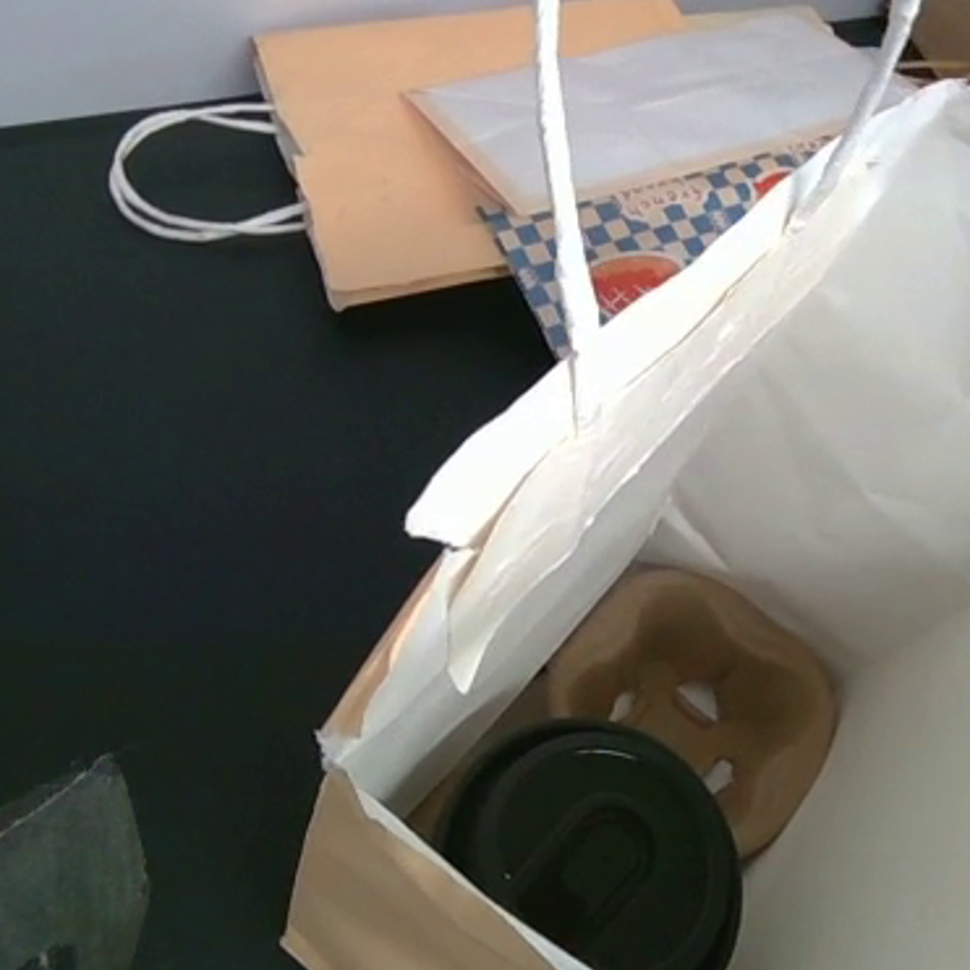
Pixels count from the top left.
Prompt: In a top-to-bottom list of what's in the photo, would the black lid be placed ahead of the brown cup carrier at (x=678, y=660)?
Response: no

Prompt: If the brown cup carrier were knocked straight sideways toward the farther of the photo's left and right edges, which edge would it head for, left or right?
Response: left

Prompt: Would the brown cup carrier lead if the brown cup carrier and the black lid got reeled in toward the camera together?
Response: no

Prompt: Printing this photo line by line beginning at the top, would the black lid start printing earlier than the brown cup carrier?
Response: no

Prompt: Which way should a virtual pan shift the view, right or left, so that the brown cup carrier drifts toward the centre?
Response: right

